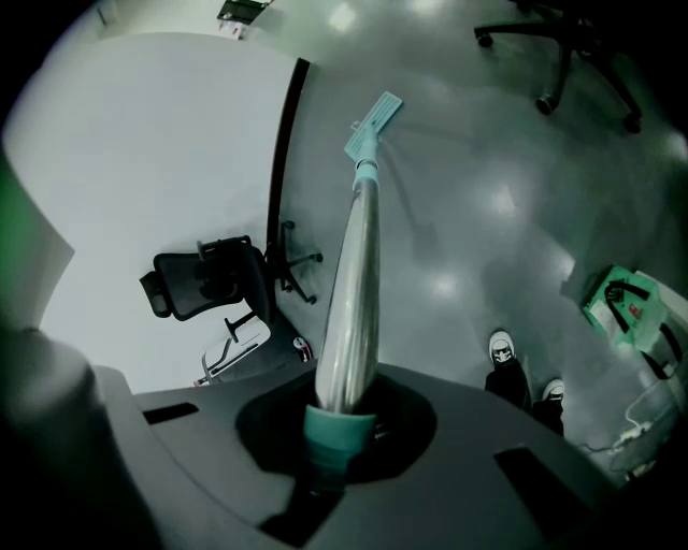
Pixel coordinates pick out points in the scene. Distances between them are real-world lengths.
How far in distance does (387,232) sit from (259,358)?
1.611 meters

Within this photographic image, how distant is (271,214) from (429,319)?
134.3 centimetres

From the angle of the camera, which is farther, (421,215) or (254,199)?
(254,199)

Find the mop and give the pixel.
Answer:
[350,279]

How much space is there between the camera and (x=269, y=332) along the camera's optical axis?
5.361ft

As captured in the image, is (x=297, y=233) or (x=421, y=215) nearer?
(x=421, y=215)

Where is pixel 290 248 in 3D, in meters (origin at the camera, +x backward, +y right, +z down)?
(-1.312, -0.448, -0.220)

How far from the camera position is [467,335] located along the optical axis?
604 mm

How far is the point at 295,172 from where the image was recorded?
101.0 cm

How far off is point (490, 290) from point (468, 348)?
30.3 centimetres

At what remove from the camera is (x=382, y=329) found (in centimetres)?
92.2

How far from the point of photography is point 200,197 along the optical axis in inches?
29.84

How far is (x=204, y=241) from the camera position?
94.0cm

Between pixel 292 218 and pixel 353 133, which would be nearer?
pixel 353 133

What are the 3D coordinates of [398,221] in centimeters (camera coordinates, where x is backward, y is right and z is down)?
(-68.1, 23.7, -23.5)

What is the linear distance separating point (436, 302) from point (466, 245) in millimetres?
275

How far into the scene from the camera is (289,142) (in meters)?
0.957

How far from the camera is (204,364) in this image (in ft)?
3.862
